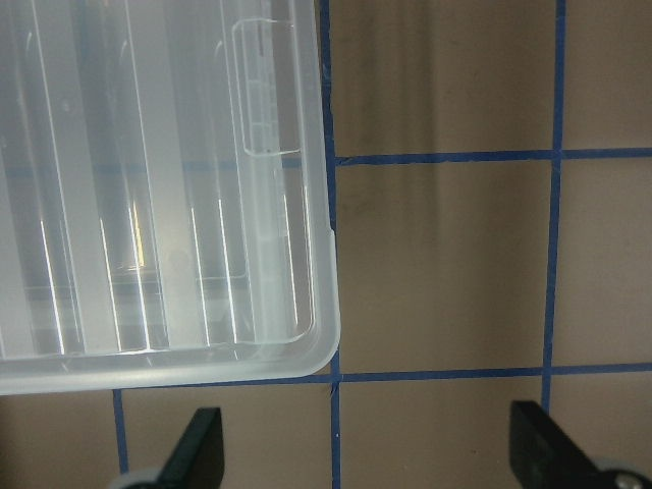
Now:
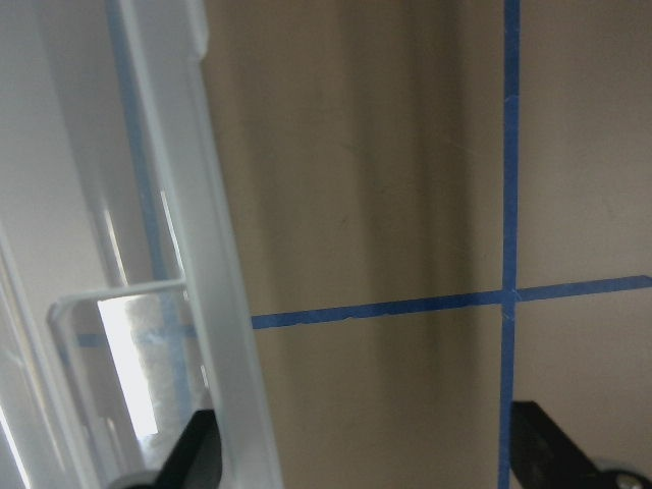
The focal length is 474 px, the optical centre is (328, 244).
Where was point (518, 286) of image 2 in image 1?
[563, 147]
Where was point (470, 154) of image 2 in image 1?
[534, 52]
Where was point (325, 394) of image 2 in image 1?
[425, 218]
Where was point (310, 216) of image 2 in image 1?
[426, 87]
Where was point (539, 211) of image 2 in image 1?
[579, 94]
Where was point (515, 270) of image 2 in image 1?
[562, 135]
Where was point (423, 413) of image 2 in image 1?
[493, 239]
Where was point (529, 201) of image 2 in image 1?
[572, 86]
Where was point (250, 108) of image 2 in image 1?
[396, 13]
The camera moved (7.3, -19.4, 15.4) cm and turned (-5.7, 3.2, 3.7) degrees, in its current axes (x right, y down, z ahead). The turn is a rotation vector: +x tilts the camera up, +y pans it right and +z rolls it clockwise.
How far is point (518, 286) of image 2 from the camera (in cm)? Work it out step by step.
Match in image 1: (563, 147)
Lens distortion: small
With the camera's turn undone = (563, 147) rotated by (5.7, -3.2, -3.7) degrees = (528, 86)
Disparity in y = 86 - 286 = -200 px
Pixels from centre = 86 - 244 = -158 px
Depth = (focal length * move down - pixels from centre * move ahead) / disparity = (474 * (-19.4) - (-158) * 15.4) / (-200) = (-9195.6 - (-2433.2)) / (-200) = -6762.4 / (-200) = 33.8 cm
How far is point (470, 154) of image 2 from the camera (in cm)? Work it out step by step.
Match in image 1: (534, 52)
Lens distortion: small
With the camera's turn undone = (534, 52) rotated by (5.7, -3.2, -3.7) degrees = (498, -13)
Disparity in y = -13 - 154 = -167 px
Pixels from centre = -13 - 244 = -257 px
Depth = (focal length * move down - pixels from centre * move ahead) / disparity = (474 * (-19.4) - (-257) * 15.4) / (-167) = (-9195.6 - (-3957.8)) / (-167) = -5237.8 / (-167) = 31.4 cm
